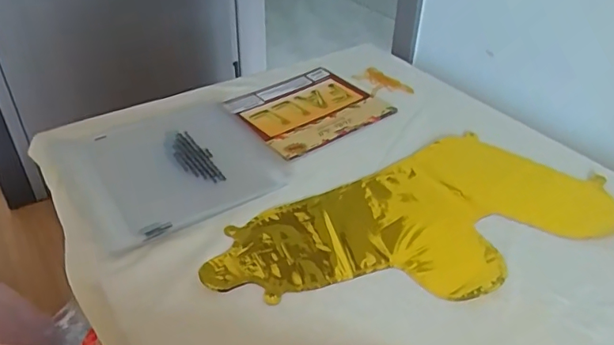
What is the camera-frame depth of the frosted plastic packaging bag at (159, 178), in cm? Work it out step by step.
Opposite edges: (79, 206), (271, 149)
Physical size across the view ~ 23.7 cm
Size in the image = sqrt((271 - 79)**2 + (206 - 149)**2) = 200 px
Focal length ~ 500 px
Distance from the camera = focal length * physical size / size in the image = 500 * 23.7 / 200 = 59.2 cm
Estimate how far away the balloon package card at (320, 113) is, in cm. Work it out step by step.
Opposite edges: (223, 103), (396, 111)
Physical size across the view ~ 24.4 cm
Size in the image = sqrt((396 - 223)**2 + (111 - 103)**2) = 173 px
Distance from the camera = focal length * physical size / size in the image = 500 * 24.4 / 173 = 70.5 cm
